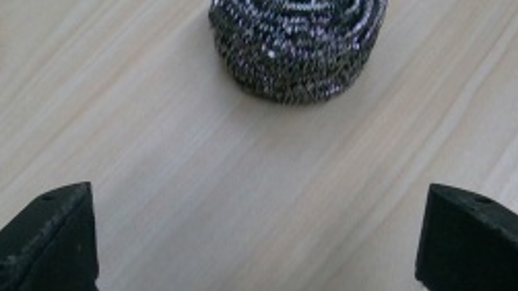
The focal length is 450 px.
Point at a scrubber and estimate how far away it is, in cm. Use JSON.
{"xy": [300, 15], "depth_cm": 13.2}
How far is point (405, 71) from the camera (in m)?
0.166
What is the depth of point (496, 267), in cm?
7.7
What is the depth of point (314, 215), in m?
0.149
